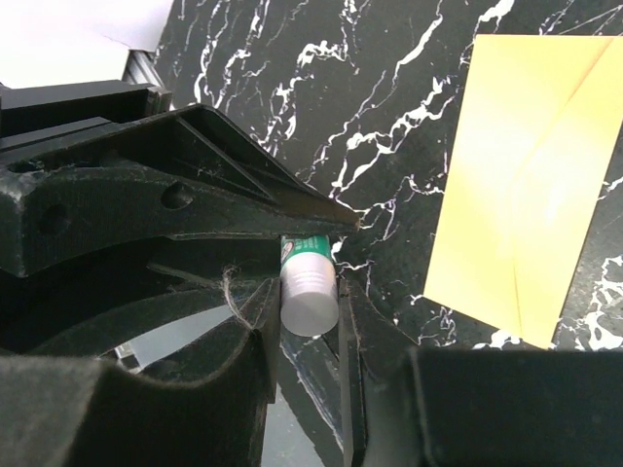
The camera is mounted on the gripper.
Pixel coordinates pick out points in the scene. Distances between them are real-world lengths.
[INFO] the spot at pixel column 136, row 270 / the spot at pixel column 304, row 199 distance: 65 mm
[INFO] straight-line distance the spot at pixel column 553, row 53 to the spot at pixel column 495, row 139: 67 mm
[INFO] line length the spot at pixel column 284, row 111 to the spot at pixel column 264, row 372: 400 mm
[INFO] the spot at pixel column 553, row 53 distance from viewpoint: 280 mm
